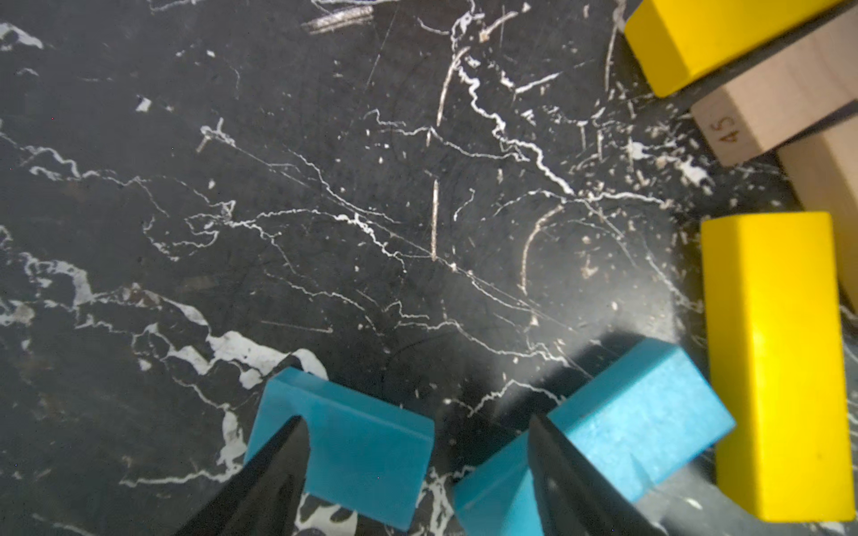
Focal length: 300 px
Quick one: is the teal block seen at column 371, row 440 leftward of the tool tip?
yes
